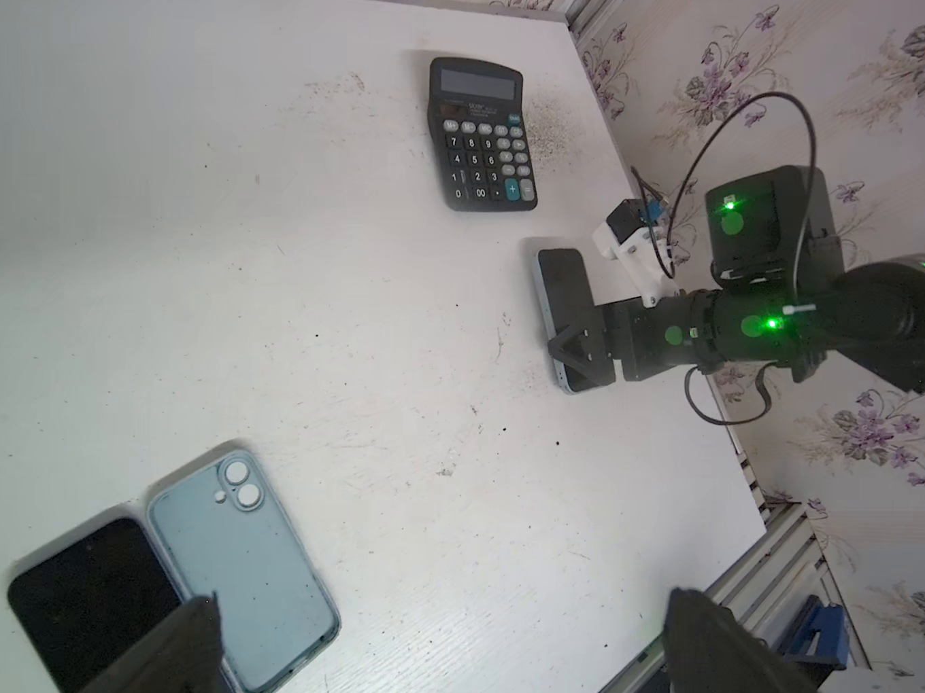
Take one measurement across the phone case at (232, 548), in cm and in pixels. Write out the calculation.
True size ≈ 15.5 cm
Edge pixels: (188, 466), (296, 668)
Apparent size = √((296 − 188)² + (668 − 466)²) = 229 px
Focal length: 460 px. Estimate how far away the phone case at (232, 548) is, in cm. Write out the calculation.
Depth = focal length × true size ÷ apparent size = 460 × 15.5 ÷ 229 = 31.1 cm
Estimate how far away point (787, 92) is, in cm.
53.4
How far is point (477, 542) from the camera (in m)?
0.411
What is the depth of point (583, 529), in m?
0.466
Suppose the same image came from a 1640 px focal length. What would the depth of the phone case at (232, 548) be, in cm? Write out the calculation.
Depth = focal length × true size ÷ apparent size = 1640 × 15.5 ÷ 229 = 111.0 cm
